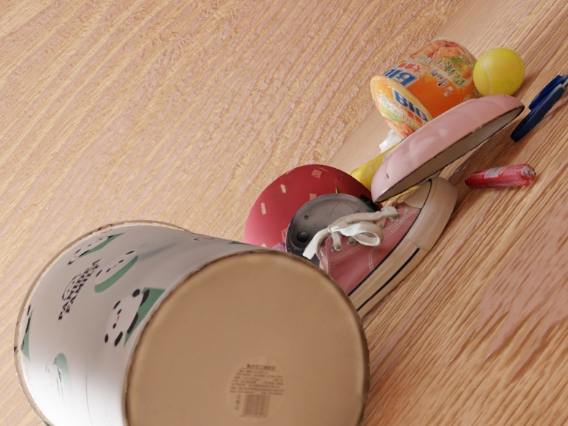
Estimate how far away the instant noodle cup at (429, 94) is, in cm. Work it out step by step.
Edge pixels: (379, 112), (475, 58)
Real span ≈ 15.6 cm
Apparent span = √((475 − 379)² + (112 − 58)²) = 110 px
Focal length ≈ 670 px
Distance = focal length × real span / apparent span = 670 × 15.6 / 110 = 95.0 cm
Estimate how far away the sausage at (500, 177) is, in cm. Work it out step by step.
Edge pixels: (464, 181), (535, 172)
Real span ≈ 6.8 cm
Apparent span = √((535 − 464)² + (181 − 172)²) = 72 px
Distance = focal length × real span / apparent span = 670 × 6.8 / 72 = 63.3 cm
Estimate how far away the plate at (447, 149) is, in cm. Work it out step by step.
Edge pixels: (370, 195), (517, 99)
Real span ≈ 19.5 cm
Apparent span = √((517 − 370)² + (195 − 99)²) = 176 px
Distance = focal length × real span / apparent span = 670 × 19.5 / 176 = 74.2 cm
